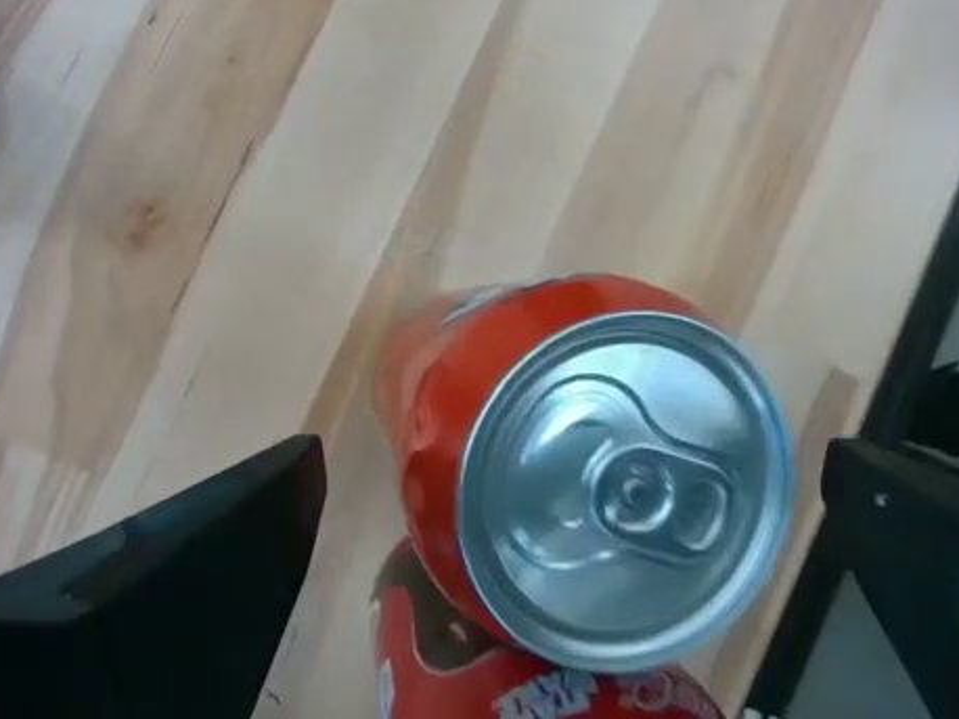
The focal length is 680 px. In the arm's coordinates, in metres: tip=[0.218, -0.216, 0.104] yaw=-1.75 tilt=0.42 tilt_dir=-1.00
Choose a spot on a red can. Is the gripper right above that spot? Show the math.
Red can: at (593, 468)
Going straight down, the gripper lands at: (577, 466)
Error right in the image ≈ -0.003 m
Error up in the image ≈ 0.004 m
Image right, in the arm's axes = (cos(yaw), sin(yaw)) = (cos(-1.75), sin(-1.75)) = (-0.178, -0.984)
Image up, in the arm's axes = (-sin(yaw), cos(yaw)) = (0.984, -0.178)
Move = error right × image right + error up × image up = -0.003 × (-0.178, -0.984) + 0.004 × (0.984, -0.178) = (0.004, 0.002) m
Goal = tip + move = (0.218, -0.216) + (0.004, 0.002) = (0.222, -0.214) m
Length of the move = √(0.004² + 0.002²) = 0.004 m
Lined up (within 0.02 m)? 0.004 < 0.02, so yes
